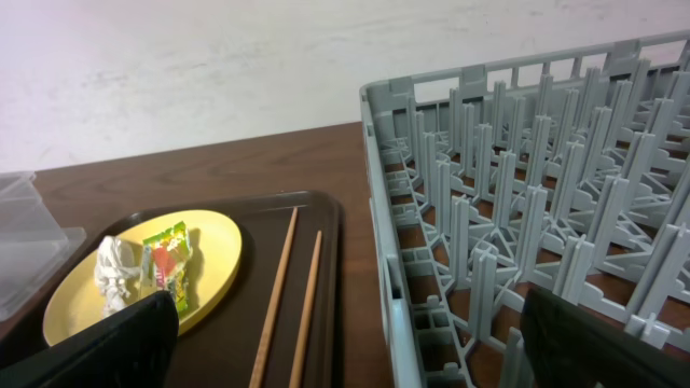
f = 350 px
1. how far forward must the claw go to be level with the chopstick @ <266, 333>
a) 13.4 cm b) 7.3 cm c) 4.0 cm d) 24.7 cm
a
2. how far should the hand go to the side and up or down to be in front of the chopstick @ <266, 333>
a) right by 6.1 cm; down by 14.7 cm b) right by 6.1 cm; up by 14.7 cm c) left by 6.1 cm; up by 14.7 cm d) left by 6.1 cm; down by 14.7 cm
d
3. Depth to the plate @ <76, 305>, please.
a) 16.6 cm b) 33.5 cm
b
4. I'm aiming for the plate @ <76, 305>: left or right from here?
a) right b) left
b
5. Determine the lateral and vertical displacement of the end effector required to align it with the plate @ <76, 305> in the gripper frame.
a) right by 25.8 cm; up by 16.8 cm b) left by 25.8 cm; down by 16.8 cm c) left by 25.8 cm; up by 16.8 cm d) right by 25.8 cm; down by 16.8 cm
b
